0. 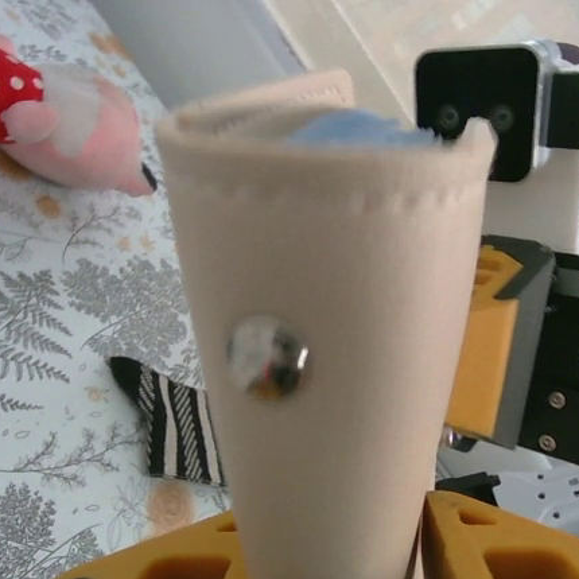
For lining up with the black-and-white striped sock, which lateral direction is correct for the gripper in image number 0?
left
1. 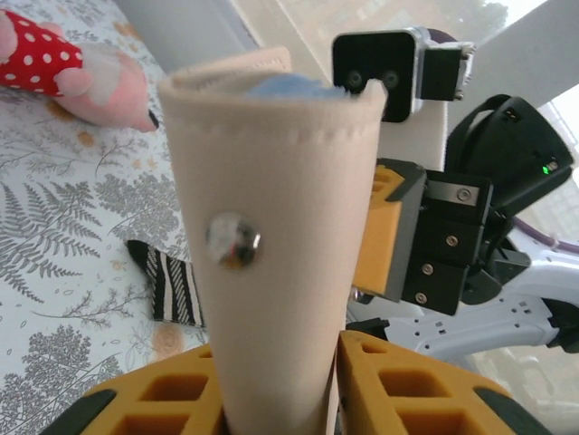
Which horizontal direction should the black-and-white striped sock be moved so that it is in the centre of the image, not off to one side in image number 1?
right
